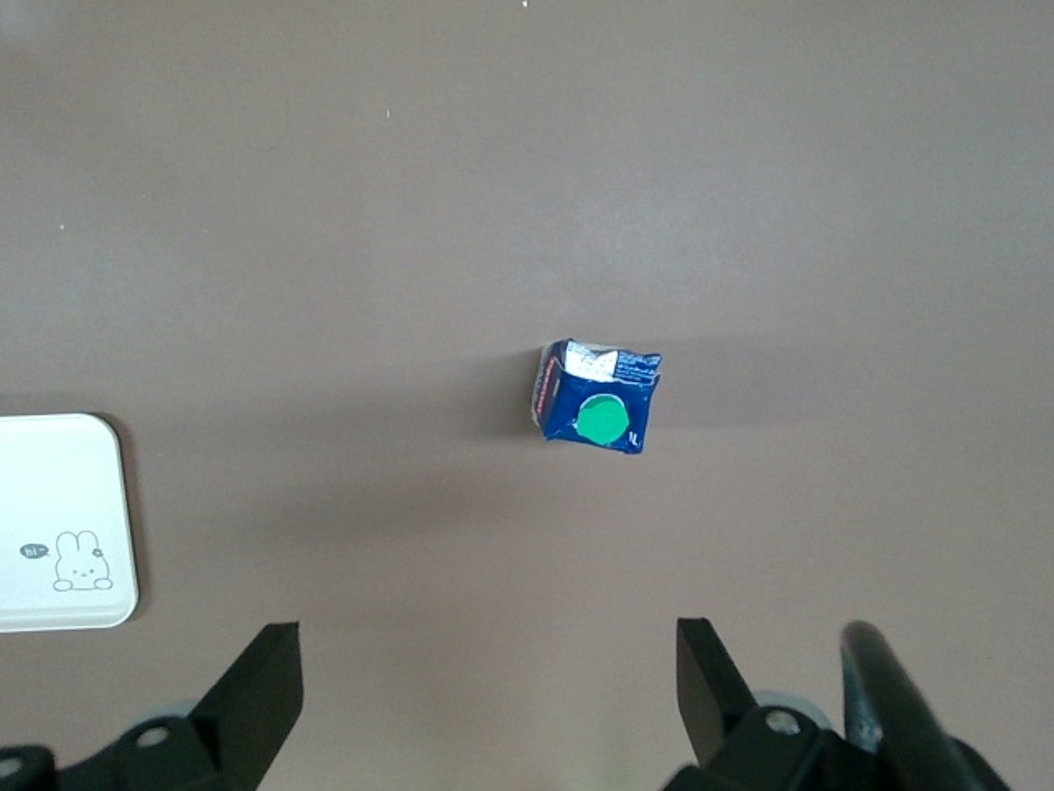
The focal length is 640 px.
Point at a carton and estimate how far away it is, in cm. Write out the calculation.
Location: (596, 401)
Edge pixels: (585, 442), (603, 347)
Size in the image = √((603 - 585)² + (442 - 347)²) = 97 px
Physical size ≈ 6.4 cm
Distance = focal length · physical size / size in the image = 640 · 6.4 / 97 = 42.2 cm
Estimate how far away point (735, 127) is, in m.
0.585
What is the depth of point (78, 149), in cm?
58.6
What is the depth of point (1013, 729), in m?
0.675
